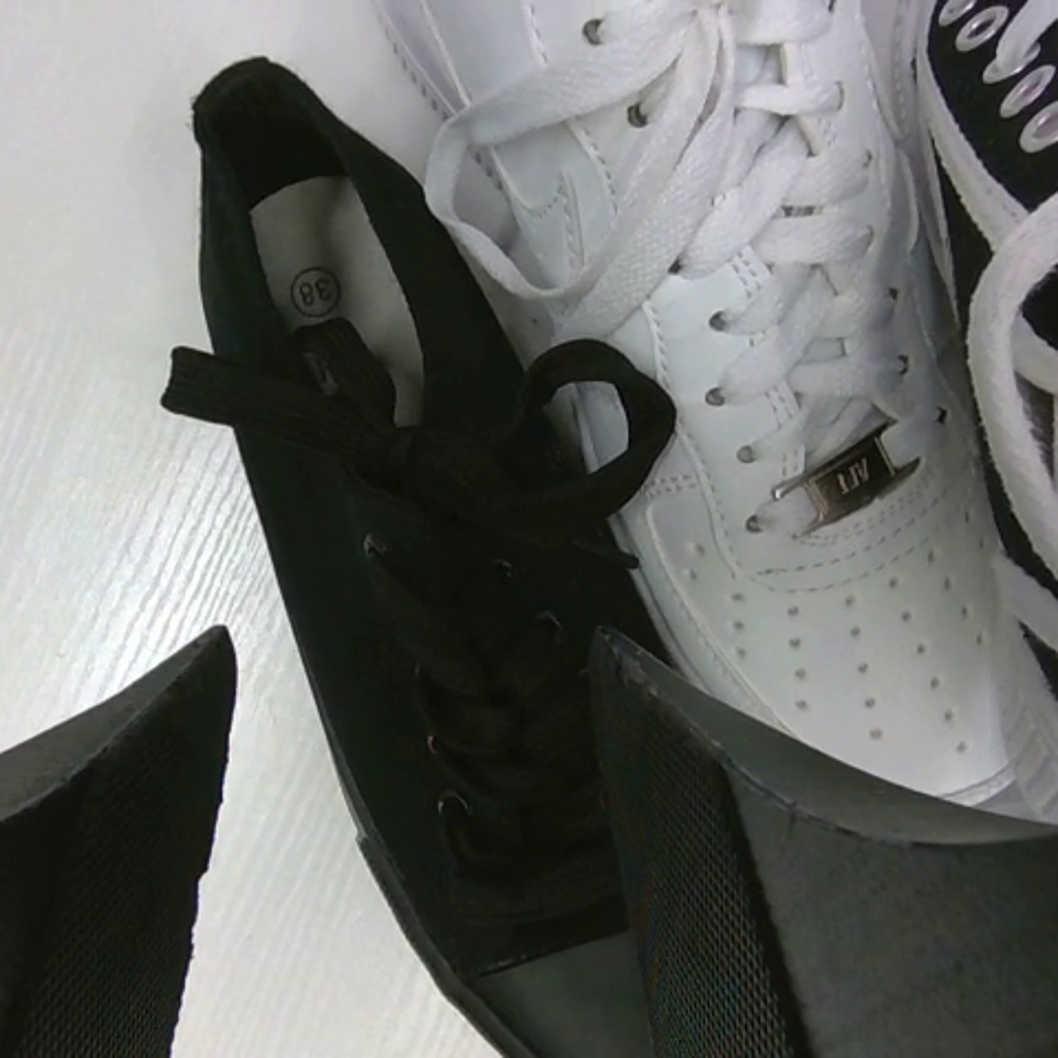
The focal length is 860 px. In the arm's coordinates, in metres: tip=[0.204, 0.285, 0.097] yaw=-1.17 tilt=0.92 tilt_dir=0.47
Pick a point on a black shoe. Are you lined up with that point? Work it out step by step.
Black shoe: pixel (450, 567)
Going straight down, the gripper lands at: (419, 639)
Gap right in the picture ≈ 0.006 m
Gap up in the picture ≈ 0.014 m
Picture right, in the arm's axes = (cos(yaw), sin(yaw)) = (cos(-1.17), sin(-1.17)) = (0.390, -0.921)
Picture up, in the arm's axes = (-sin(yaw), cos(yaw)) = (0.921, 0.390)
Move = gap right × picture right + gap up × picture up = 0.006 × (0.390, -0.921) + 0.014 × (0.921, 0.390) = (0.015, 0.000) m
New position = tip + move = (0.204, 0.285) + (0.015, 0.000) = (0.219, 0.285) m
Length of the move = √(0.015² + 0.000²) = 0.015 m
Lined up (within 0.02 m)? 0.015 < 0.02, so yes
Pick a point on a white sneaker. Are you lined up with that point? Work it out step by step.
White sneaker: pixel (695, 164)
Going straight down, the gripper lands at: (419, 639)
Gap right in the picture ≈ 0.046 m
Gap up in the picture ≈ 0.076 m
Picture right, in the arm's axes = (cos(yaw), sin(yaw)) = (cos(-1.17), sin(-1.17)) = (0.390, -0.921)
Picture up, in the arm's axes = (-sin(yaw), cos(yaw)) = (0.921, 0.390)
Move = gap right × picture right + gap up × picture up = 0.046 × (0.390, -0.921) + 0.076 × (0.921, 0.390) = (0.088, -0.013) m
New position = tip + move = (0.204, 0.285) + (0.088, -0.013) = (0.292, 0.272) m
Length of the move = √(0.088² + (-0.013)²) = 0.089 m
Lined up (within 0.02 m)? 0.089 ≥ 0.02, so no
